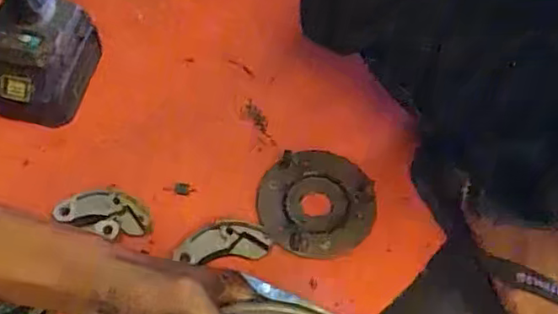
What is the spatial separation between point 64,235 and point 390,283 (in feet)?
0.94

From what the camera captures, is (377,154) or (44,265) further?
(377,154)

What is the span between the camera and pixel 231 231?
0.52 metres

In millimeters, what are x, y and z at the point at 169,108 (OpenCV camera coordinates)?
(-114, -50, 610)

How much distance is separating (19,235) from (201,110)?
0.29 metres

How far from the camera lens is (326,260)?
0.52 m

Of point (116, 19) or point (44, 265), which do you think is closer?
point (44, 265)

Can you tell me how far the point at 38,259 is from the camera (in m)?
0.34

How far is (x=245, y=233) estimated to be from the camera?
1.700 ft

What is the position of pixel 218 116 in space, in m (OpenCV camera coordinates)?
(-0.062, -0.041, 0.603)

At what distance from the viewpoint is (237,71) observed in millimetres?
628

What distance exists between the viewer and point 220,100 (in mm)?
610

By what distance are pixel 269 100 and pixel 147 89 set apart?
0.431 feet

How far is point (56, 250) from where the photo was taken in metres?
0.35

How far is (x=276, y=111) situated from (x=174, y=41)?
0.503ft

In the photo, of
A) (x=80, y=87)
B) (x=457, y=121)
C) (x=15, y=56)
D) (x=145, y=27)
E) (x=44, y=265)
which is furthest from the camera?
(x=145, y=27)

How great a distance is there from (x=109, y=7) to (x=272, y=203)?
305 millimetres

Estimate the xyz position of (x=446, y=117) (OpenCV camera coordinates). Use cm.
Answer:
(13.4, -3.1, 47.1)

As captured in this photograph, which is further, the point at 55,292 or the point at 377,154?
the point at 377,154

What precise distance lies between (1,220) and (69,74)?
265mm

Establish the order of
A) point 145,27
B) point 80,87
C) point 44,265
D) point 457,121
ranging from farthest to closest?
point 145,27
point 80,87
point 457,121
point 44,265

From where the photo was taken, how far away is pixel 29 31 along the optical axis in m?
0.54

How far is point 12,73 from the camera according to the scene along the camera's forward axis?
0.54 meters
